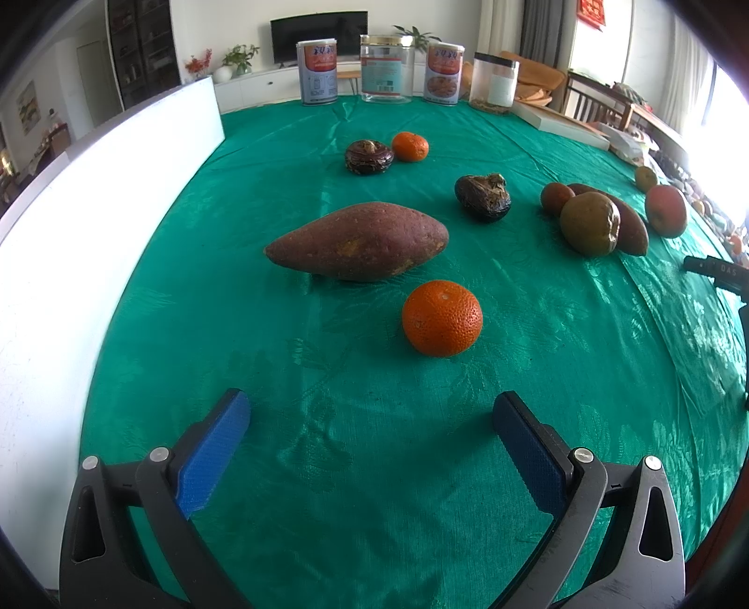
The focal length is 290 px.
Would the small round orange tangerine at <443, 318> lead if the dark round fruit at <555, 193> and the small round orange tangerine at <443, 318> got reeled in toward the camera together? Yes.
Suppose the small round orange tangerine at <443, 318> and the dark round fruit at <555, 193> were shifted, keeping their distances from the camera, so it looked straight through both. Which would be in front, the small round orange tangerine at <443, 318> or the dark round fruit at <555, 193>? The small round orange tangerine.
